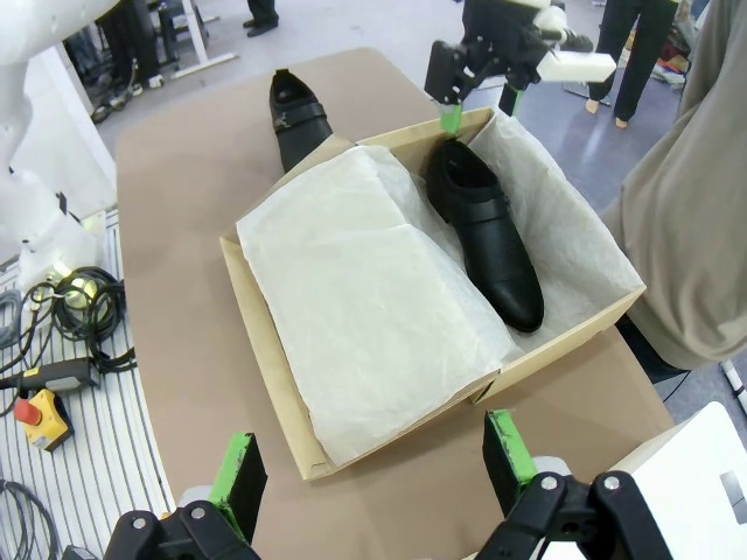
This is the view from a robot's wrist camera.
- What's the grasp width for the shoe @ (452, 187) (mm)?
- 64 mm.
